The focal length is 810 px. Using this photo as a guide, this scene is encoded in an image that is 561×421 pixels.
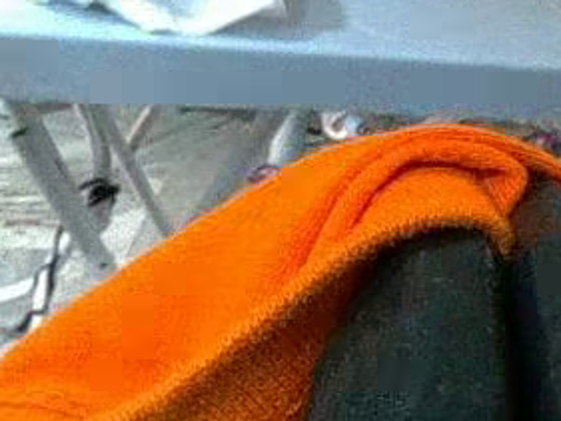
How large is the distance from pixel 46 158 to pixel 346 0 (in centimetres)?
34.0

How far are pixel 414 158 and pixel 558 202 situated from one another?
0.015 m

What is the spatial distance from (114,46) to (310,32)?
125mm

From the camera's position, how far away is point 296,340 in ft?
0.241

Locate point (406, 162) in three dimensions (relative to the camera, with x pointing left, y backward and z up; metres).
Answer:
(-0.013, -0.081, 0.005)

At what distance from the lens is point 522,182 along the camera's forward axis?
0.260 feet

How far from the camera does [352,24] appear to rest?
55.7cm

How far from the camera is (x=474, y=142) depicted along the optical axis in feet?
0.269

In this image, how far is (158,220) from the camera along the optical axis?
1.175 metres

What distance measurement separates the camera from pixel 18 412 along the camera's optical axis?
104 millimetres

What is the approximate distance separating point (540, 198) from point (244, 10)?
0.448 m

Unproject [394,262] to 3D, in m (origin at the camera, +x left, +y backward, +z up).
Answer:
(-0.010, -0.069, -0.004)

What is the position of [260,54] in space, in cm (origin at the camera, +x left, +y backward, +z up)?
(1.1, -49.6, 9.5)

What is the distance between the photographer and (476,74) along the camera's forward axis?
0.535 meters

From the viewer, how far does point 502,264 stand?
7.1 centimetres

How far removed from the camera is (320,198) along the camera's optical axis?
0.084 m
